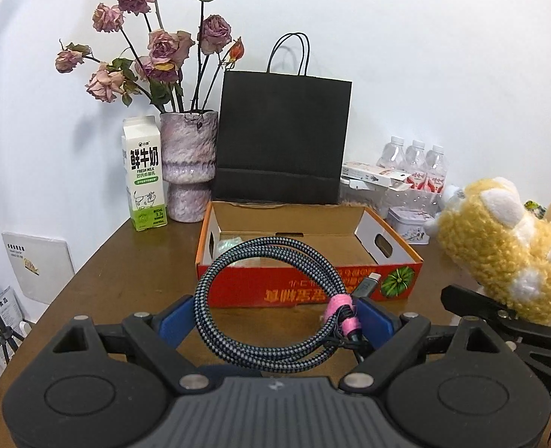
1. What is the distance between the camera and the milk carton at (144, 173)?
About 51.3 centimeters
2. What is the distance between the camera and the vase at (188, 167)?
About 54.1 centimeters
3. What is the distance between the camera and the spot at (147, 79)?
About 47.9 centimeters
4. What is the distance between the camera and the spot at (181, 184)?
About 55.3 centimeters
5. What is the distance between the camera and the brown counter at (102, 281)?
About 38.5 centimeters
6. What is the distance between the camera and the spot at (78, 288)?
About 35.9 centimeters
